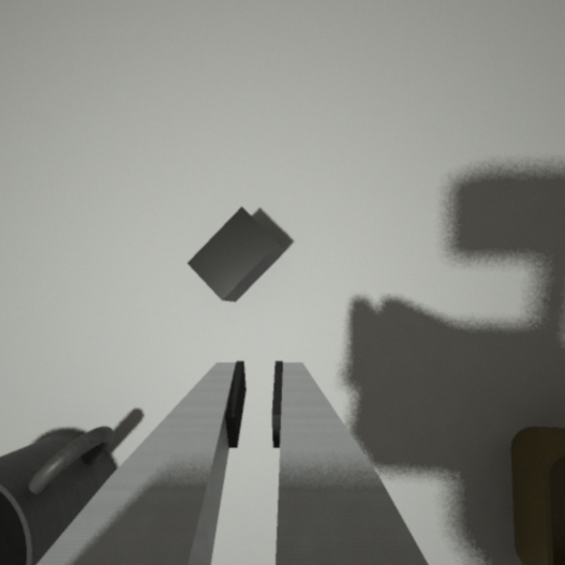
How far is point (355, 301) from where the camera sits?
0.872 feet

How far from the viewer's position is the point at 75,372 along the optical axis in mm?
298

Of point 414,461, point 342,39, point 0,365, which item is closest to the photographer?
point 414,461

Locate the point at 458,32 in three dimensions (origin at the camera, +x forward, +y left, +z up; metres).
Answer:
(0.269, -0.121, 0.171)

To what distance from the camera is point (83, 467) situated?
26.1cm

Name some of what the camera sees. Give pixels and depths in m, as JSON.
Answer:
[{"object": "mug", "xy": [39, 497], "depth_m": 0.222}, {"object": "block", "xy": [236, 256], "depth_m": 0.252}]

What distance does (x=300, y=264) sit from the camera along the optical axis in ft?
0.901

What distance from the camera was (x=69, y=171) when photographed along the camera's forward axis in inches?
12.37

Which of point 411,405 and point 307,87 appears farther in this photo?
point 307,87

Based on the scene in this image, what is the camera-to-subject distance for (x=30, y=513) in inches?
8.39

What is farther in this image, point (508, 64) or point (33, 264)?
point (33, 264)

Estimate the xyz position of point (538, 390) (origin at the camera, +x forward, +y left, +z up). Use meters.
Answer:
(0.242, -0.158, -0.067)

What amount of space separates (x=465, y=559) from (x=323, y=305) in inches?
7.00

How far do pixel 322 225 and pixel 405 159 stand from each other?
0.237 feet

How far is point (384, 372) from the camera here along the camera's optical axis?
0.849ft

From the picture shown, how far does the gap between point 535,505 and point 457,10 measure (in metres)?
0.313

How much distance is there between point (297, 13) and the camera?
0.291 m

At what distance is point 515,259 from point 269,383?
0.179 meters
